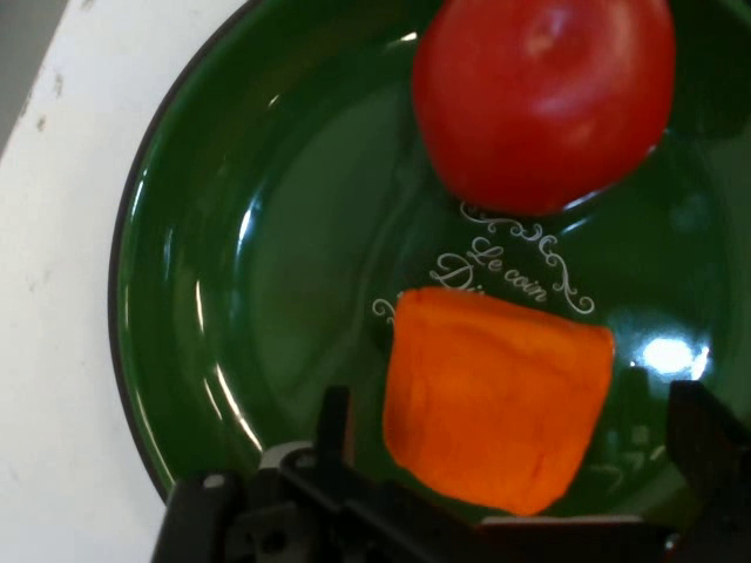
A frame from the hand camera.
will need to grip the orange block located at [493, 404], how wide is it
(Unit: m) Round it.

0.05 m.

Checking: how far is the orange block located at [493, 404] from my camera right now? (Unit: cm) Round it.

17 cm.

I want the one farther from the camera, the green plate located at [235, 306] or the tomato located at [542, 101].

The green plate.

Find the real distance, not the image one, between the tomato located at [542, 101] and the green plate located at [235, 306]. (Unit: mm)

127 mm.

